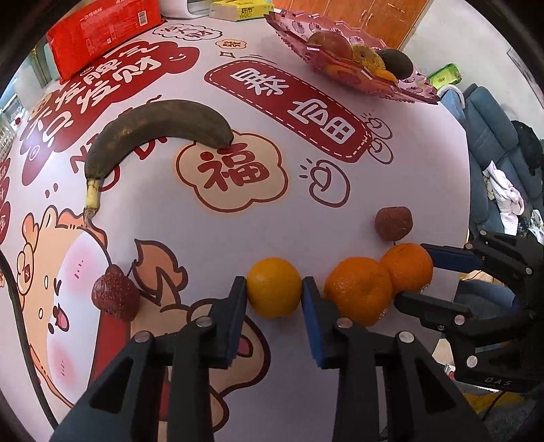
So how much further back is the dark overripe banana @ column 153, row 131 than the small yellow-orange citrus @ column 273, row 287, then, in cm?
about 3.4 cm
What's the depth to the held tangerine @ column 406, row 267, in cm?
about 11.6 cm
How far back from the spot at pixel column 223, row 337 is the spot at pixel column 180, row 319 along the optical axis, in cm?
about 4.4 cm
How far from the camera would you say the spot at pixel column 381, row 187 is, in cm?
about 18.0 cm
